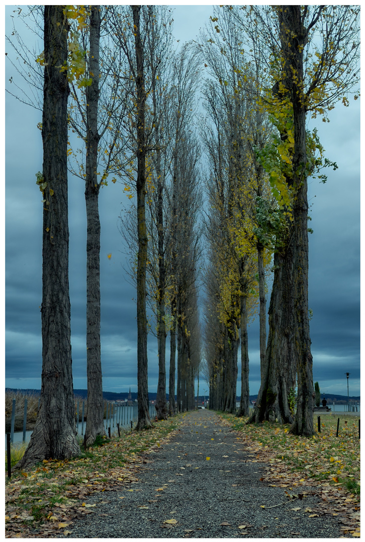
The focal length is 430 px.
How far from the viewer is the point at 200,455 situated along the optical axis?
29.2ft

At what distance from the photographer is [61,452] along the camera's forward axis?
6.96 metres

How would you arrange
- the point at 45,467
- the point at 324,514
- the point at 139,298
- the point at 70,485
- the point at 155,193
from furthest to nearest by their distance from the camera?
the point at 155,193
the point at 139,298
the point at 45,467
the point at 70,485
the point at 324,514

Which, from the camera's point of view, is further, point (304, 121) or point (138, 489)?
point (304, 121)

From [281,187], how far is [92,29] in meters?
6.37

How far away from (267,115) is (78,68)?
13.0 m

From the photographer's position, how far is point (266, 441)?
9938 millimetres

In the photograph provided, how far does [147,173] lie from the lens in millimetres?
15609

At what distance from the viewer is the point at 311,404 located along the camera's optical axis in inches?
396

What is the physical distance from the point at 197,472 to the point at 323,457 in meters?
2.05

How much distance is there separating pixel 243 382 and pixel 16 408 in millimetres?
9783

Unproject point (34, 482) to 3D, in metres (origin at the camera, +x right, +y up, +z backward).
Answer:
(-1.78, -2.55, -5.21)

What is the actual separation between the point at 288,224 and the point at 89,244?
6578mm

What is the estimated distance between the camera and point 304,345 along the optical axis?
33.2ft

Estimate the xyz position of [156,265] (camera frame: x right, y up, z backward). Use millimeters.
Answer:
(-1251, 279, -20844)

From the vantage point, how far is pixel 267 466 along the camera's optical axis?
7.19 metres

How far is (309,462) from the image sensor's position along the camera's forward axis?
668 centimetres

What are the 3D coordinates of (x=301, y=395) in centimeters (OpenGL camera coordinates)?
(279, -293, -1012)

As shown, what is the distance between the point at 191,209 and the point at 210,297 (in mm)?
10405

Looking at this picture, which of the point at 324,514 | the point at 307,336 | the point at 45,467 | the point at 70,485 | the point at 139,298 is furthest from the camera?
the point at 139,298

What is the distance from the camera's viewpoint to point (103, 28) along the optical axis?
1141 centimetres

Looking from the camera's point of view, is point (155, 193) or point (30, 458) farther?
point (155, 193)

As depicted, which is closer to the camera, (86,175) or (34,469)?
(34,469)
